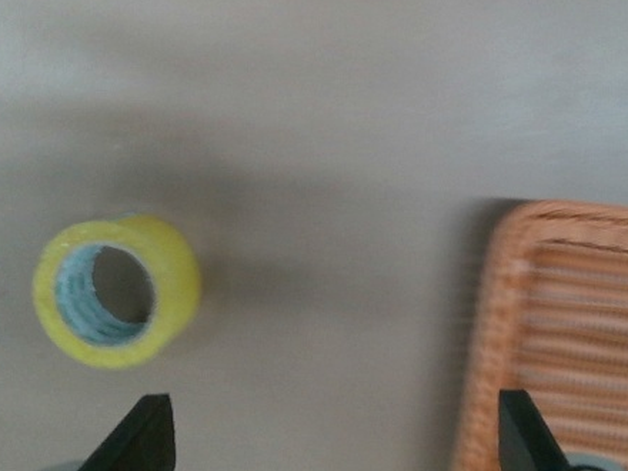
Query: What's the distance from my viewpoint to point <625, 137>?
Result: 379mm.
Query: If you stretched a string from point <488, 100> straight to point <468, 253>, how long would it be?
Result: 114mm.
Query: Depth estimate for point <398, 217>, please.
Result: 412mm.
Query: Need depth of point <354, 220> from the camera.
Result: 417mm.
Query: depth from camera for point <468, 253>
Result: 408mm.
